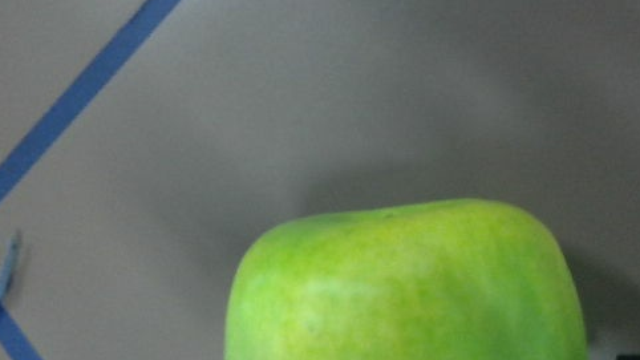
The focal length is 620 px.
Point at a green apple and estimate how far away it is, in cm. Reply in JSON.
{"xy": [402, 335], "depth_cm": 12.3}
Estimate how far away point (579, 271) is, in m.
0.174
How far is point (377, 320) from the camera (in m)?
0.124
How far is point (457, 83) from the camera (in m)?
0.182
